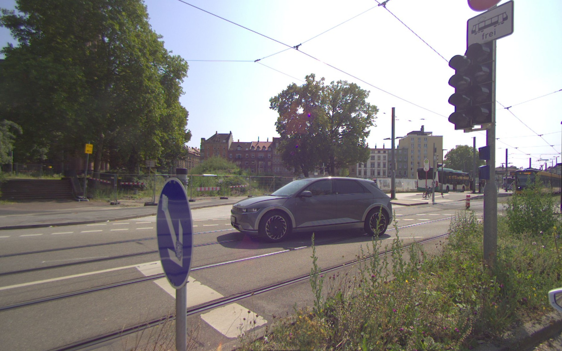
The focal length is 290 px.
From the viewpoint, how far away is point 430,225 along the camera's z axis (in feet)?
30.3

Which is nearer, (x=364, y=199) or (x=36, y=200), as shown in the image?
(x=364, y=199)

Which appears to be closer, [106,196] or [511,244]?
[511,244]

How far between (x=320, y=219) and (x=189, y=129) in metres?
38.3

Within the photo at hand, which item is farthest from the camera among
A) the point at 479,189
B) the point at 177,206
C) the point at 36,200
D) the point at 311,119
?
the point at 311,119

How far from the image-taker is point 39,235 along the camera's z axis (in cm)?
734

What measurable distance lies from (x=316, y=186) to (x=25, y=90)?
24519mm

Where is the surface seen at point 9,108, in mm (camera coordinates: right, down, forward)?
(-21889, -5299, 23029)

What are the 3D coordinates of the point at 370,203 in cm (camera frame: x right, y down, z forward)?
(241, 69, 794)

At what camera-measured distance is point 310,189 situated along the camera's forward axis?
24.3ft

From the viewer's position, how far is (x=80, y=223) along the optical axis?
9.68 m

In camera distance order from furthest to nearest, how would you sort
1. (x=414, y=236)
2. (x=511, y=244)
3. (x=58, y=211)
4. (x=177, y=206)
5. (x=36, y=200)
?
1. (x=36, y=200)
2. (x=177, y=206)
3. (x=58, y=211)
4. (x=414, y=236)
5. (x=511, y=244)

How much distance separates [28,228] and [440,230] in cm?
1208

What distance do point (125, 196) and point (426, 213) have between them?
2228 cm

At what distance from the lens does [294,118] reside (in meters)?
50.5

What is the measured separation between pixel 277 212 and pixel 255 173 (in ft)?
135

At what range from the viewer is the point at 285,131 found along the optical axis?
54635 millimetres

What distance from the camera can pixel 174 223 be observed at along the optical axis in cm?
929

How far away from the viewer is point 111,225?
28.9 ft

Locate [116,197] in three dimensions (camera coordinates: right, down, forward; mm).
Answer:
(-12980, 1485, 22414)

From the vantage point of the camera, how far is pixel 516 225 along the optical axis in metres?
6.24

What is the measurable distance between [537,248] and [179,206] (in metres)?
14.5

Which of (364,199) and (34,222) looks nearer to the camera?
(364,199)
